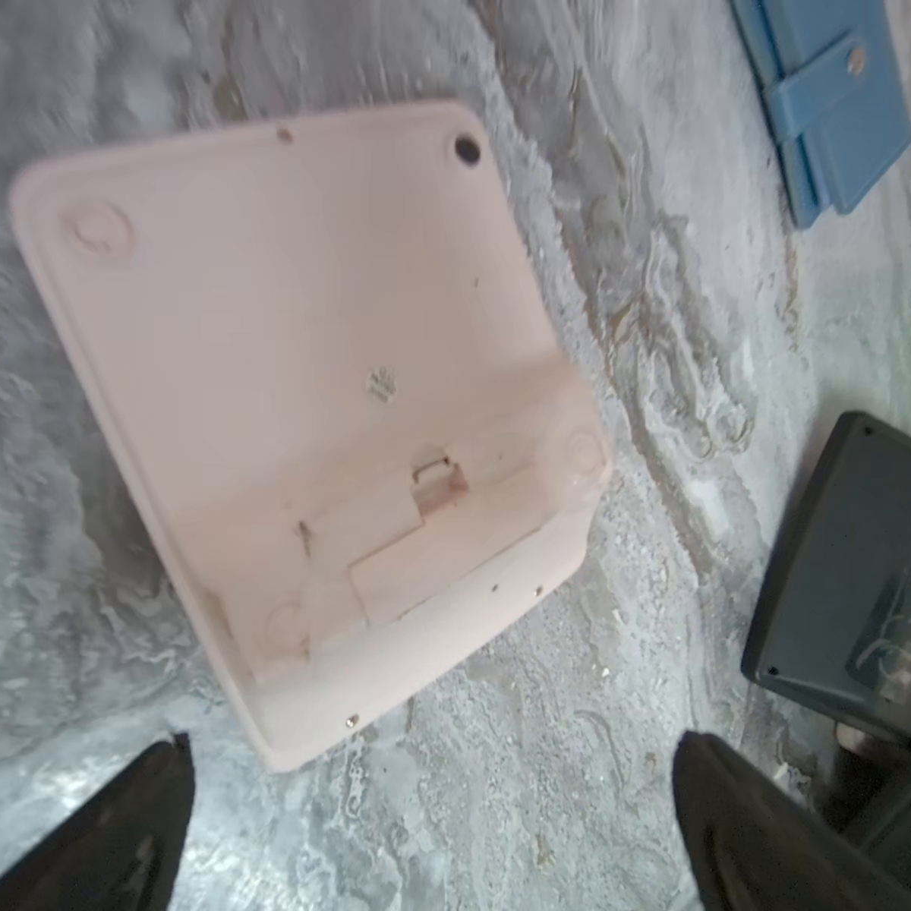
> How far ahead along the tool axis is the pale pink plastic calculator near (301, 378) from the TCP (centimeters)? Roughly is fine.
5 centimeters
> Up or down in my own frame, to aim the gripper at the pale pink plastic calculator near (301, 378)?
up
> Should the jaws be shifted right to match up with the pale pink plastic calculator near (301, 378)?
no
